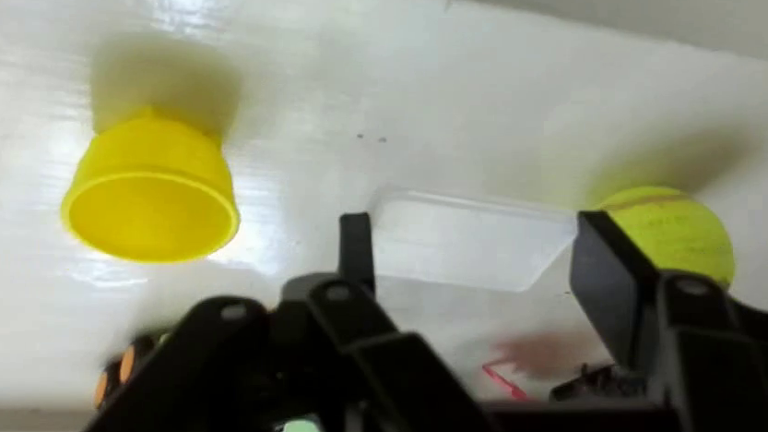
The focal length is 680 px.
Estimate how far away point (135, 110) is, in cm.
23.7
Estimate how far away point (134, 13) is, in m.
0.202
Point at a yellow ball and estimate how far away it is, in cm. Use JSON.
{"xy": [667, 233], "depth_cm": 27.3}
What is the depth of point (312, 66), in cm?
22.6
